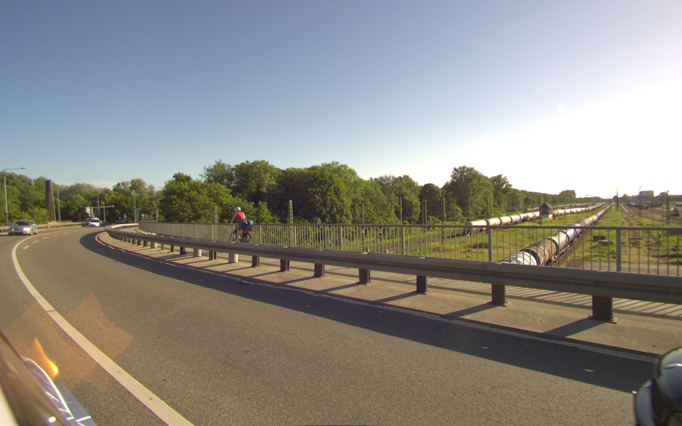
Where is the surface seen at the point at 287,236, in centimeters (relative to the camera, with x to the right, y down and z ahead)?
(-183, 91, 1336)

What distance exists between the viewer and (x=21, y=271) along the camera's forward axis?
35.4ft

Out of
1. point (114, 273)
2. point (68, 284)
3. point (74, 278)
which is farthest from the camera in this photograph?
point (114, 273)

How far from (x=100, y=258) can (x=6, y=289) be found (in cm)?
689

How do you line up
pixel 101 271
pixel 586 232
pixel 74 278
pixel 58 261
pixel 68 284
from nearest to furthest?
pixel 586 232 → pixel 68 284 → pixel 74 278 → pixel 101 271 → pixel 58 261

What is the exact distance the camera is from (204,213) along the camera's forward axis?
74.9 metres

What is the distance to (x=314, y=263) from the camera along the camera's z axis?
7820 millimetres

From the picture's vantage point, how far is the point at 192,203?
248 ft

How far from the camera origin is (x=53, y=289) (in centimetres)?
786

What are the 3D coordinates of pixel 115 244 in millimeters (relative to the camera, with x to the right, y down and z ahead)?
(-13593, 1959, 21905)

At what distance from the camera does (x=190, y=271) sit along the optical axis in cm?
1046

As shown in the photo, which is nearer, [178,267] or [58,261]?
[178,267]

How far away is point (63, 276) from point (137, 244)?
38.2 ft

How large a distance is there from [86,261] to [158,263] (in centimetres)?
319

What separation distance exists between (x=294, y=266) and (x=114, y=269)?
584 centimetres

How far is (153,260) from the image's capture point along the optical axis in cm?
1357

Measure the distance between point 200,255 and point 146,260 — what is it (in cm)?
235

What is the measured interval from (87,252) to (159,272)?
32.7 feet

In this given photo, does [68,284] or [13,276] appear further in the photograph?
[13,276]

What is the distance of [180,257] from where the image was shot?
13.3 metres

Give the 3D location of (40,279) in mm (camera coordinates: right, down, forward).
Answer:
(-7694, 1721, 9229)

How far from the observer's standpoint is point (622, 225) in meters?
6.64
